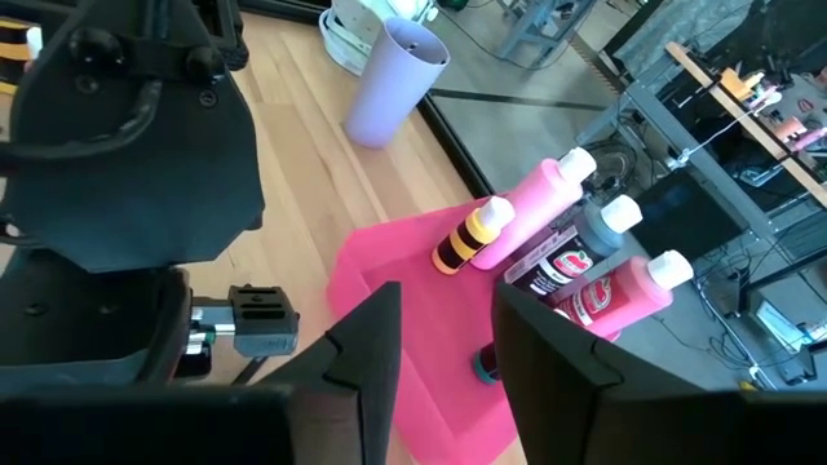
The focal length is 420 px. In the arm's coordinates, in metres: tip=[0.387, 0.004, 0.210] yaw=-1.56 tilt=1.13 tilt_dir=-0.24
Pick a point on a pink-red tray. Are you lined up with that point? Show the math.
Pink-red tray: pixel (414, 310)
Going straight down, the gripper lands: below the picture
Error right in the picture ≈ 0.108 m
Error up in the picture ≈ 0.142 m
Picture right, in the arm's axes = (cos(yaw), sin(yaw)) = (cos(-1.56), sin(-1.56)) = (0.011, -1.000)
Picture up, in the arm's axes = (-sin(yaw), cos(yaw)) = (1.000, 0.011)
Move = error right × picture right + error up × picture up = 0.108 × (0.011, -1.000) + 0.142 × (1.000, 0.011) = (0.143, -0.106) m
Target = tip + move = (0.387, 0.004) + (0.143, -0.106) = (0.530, -0.102) m
Length of the move = √(0.143² + (-0.106)²) = 0.178 m
Lined up (within 0.02 m)? 0.178 ≥ 0.02, so no
